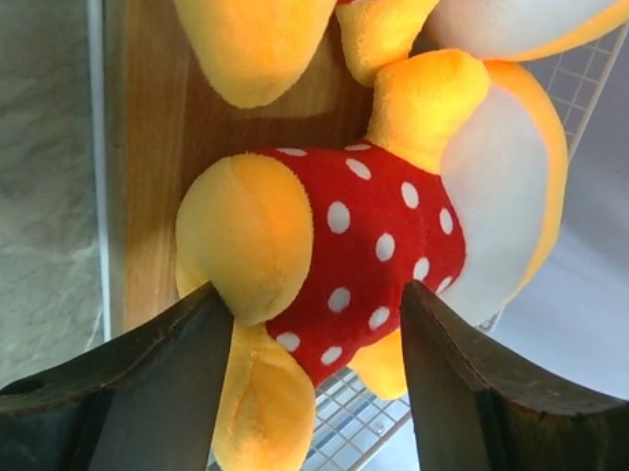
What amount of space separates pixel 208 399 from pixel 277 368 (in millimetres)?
26

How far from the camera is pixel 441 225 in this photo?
0.178 meters

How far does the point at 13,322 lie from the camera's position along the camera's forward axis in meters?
0.163

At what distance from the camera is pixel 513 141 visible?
0.184 meters

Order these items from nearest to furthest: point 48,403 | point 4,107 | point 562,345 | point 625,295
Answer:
point 48,403 < point 4,107 < point 625,295 < point 562,345

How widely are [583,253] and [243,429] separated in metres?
0.298

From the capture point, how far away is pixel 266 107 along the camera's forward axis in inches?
7.12

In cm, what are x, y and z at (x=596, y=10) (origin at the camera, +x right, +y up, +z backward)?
(8.7, 6.9, -16.0)

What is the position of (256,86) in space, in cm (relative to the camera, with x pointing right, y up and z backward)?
(-1.1, 2.9, -10.5)

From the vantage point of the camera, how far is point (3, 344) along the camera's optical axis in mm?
164

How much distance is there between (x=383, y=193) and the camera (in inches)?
6.32

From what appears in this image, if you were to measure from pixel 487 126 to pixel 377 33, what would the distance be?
0.049 metres

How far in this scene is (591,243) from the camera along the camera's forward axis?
1.155ft

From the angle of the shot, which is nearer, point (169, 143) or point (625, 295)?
point (169, 143)

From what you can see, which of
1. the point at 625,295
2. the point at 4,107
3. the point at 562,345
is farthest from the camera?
the point at 562,345

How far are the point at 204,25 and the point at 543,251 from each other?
16.0 centimetres

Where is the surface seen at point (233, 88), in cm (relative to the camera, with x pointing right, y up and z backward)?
(-1.6, 2.9, -10.6)

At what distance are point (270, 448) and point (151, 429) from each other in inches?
2.50

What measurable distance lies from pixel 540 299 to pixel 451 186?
0.248 meters

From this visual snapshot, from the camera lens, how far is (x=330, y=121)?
212mm

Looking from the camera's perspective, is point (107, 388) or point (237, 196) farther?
point (237, 196)

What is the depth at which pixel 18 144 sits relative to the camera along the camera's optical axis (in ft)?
0.453

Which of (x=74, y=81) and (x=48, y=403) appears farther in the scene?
(x=74, y=81)
